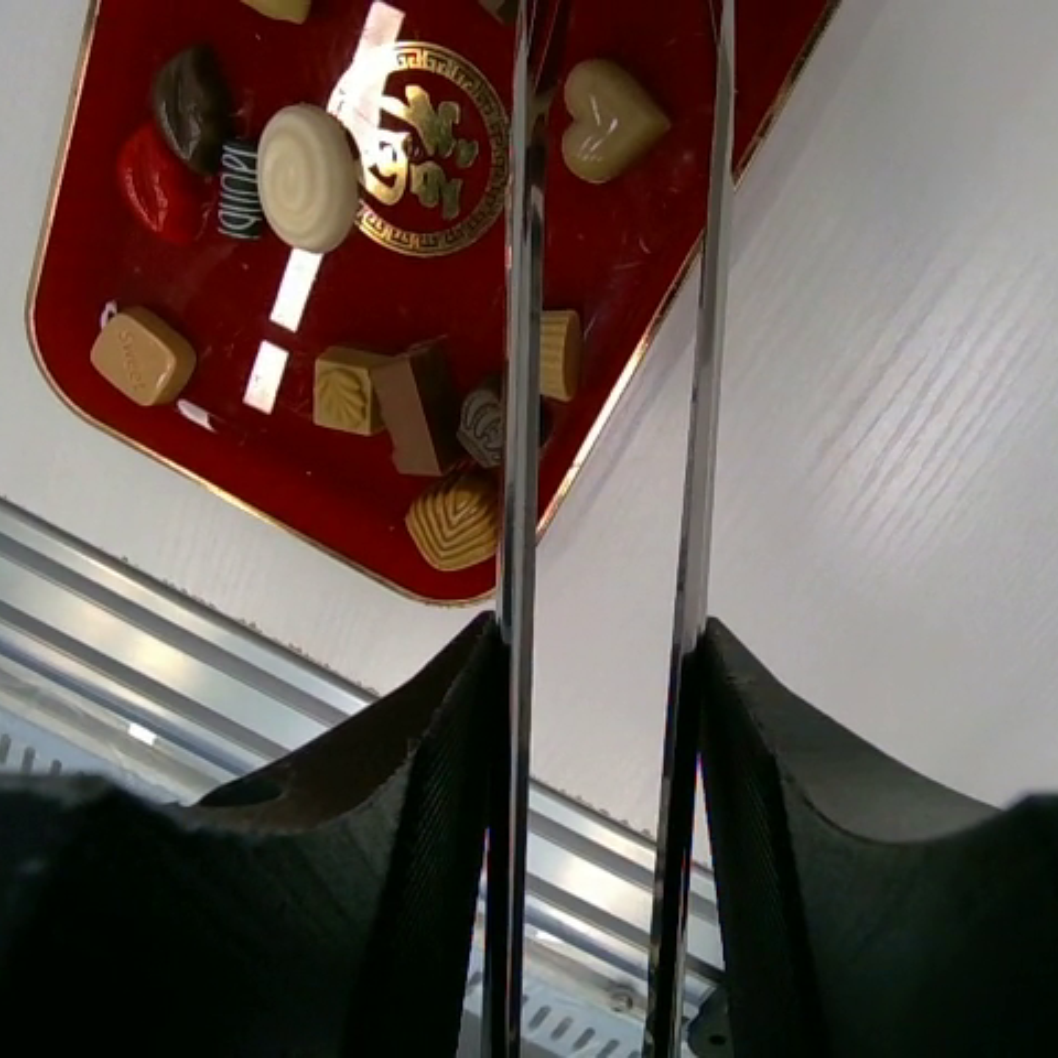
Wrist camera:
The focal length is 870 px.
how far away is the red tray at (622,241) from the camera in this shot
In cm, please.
About 23.9 centimetres from the camera.

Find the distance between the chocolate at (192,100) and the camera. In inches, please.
It's 9.1 inches away.

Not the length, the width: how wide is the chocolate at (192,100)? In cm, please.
About 2.0 centimetres.

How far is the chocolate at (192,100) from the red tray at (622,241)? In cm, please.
They're about 12.2 centimetres apart.

